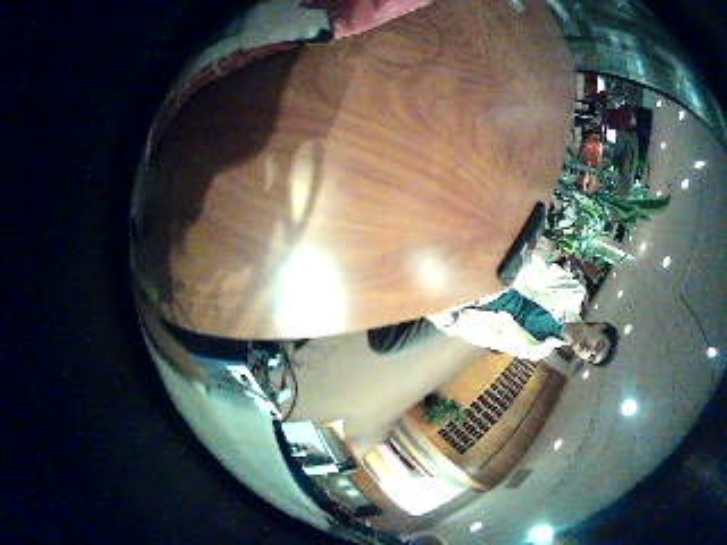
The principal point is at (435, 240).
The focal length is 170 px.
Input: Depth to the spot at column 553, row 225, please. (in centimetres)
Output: Close to 80.7 centimetres.
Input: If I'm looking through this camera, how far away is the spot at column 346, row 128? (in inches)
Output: Roughly 2.7 inches.
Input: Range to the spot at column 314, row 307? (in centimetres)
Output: Roughly 9.1 centimetres from the viewpoint.
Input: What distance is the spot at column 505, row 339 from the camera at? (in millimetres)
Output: Looks like 625 millimetres.
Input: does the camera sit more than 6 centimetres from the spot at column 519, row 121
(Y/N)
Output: Y
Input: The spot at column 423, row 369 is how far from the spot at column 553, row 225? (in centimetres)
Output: 259.6 centimetres
